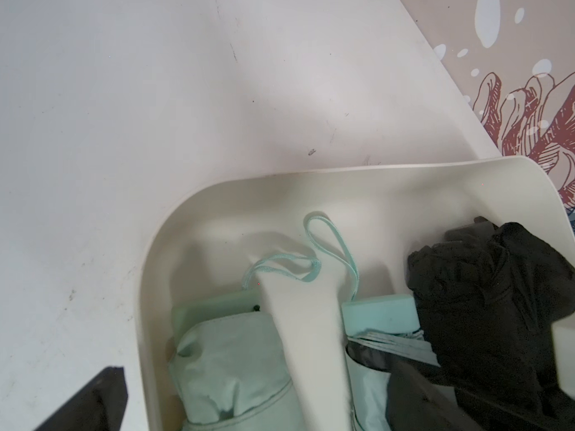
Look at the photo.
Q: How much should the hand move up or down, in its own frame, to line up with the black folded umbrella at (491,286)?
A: 5.4 cm down
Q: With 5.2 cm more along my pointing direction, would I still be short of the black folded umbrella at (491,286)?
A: yes
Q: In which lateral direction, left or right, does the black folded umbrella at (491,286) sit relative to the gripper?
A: right
